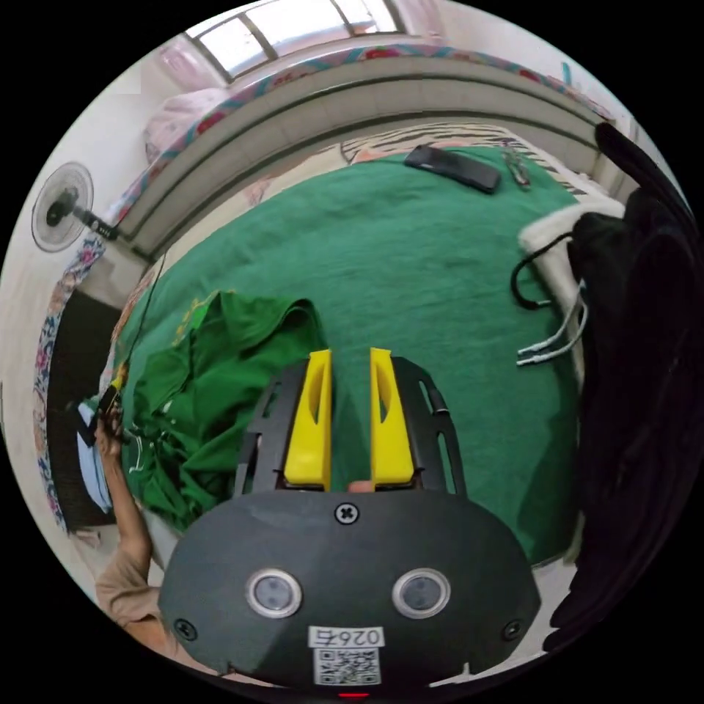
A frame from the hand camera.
How far into the scene is the spot at pixel (422, 301), counting from the camera, in centimeters? No need to be exact.

25 centimetres

How much greater is the camera distance to the spot at pixel (336, 294) than to the spot at pixel (504, 337), in centimeters? No need to be exact.

7 centimetres

Compared to the spot at pixel (452, 291), how much farther from the lens is the spot at pixel (376, 186), in centimeters? No need to be exact.

7 centimetres

How far away from the viewer does the spot at pixel (279, 283) sit, in centimeters? No need to be exact.

33 centimetres

Report the depth value at the spot at pixel (505, 323). Give it in centimeters. No need to be exact.

22 centimetres

